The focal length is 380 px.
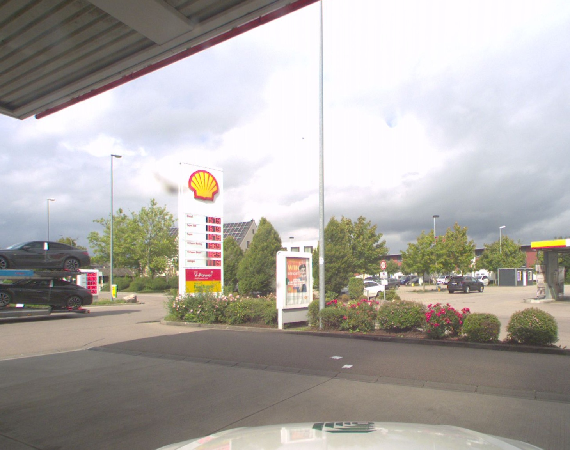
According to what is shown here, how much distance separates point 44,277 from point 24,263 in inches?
37.0

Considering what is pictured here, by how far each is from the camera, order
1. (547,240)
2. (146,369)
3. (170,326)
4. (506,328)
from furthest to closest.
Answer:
1. (547,240)
2. (170,326)
3. (506,328)
4. (146,369)

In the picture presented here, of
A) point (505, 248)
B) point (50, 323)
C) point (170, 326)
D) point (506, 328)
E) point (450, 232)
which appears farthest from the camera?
point (505, 248)

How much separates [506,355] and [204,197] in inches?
586

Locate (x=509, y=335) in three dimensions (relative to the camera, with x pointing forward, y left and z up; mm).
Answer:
(7665, -5065, -2420)

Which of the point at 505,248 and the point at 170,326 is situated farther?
the point at 505,248

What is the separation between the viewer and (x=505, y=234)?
51014 mm

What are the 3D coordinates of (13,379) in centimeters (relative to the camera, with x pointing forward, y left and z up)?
(694, 461, -265)

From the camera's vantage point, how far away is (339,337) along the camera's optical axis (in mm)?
10153

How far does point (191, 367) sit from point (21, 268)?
14759 mm

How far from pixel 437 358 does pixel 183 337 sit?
7.64 metres

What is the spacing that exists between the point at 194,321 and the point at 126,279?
50.7m

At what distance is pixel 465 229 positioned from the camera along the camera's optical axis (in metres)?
40.0

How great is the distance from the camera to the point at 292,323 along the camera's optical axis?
14.3 m

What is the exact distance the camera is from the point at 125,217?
7712 cm

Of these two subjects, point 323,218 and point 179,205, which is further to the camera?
point 179,205

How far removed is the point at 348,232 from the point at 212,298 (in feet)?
55.9

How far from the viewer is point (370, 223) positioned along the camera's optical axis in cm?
3261

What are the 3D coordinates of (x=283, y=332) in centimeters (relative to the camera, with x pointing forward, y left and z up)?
(1167, 1, -332)

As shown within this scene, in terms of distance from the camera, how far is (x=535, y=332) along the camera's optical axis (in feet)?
23.8

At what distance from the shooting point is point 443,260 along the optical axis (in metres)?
36.5

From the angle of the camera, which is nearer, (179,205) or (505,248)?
(179,205)

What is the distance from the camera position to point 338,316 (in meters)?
11.3
